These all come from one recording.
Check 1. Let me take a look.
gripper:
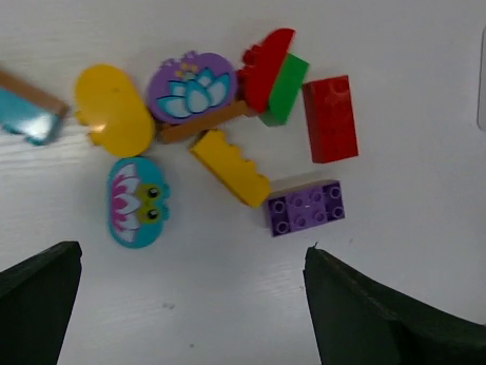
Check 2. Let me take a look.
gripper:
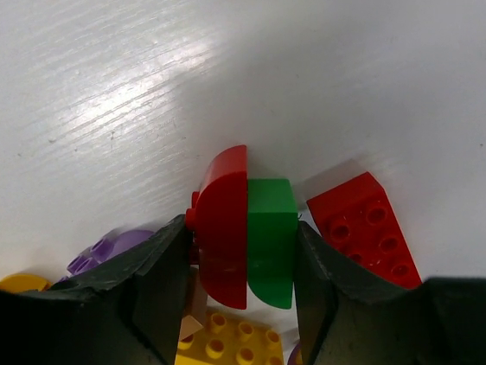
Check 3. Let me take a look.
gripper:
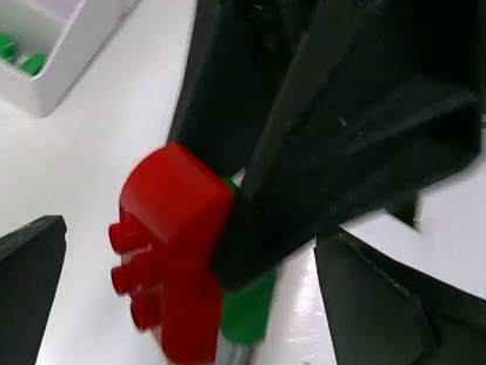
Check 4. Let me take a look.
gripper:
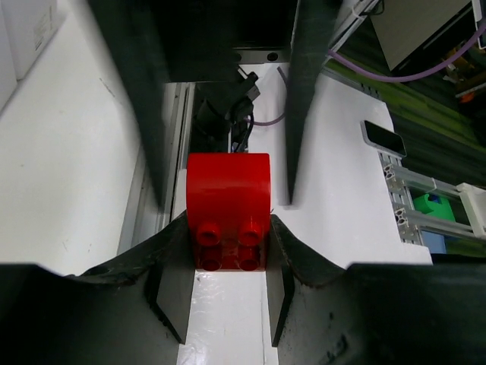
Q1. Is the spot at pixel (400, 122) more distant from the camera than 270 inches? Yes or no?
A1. no

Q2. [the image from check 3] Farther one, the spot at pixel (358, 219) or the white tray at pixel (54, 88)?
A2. white tray at pixel (54, 88)

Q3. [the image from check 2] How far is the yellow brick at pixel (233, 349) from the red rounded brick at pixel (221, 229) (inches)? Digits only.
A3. 3.0

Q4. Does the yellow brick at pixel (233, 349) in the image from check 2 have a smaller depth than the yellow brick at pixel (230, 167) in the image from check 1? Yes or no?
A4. yes

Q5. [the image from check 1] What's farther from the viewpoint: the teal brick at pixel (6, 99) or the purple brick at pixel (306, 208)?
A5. purple brick

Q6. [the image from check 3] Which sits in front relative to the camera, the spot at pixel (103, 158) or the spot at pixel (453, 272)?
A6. spot at pixel (103, 158)

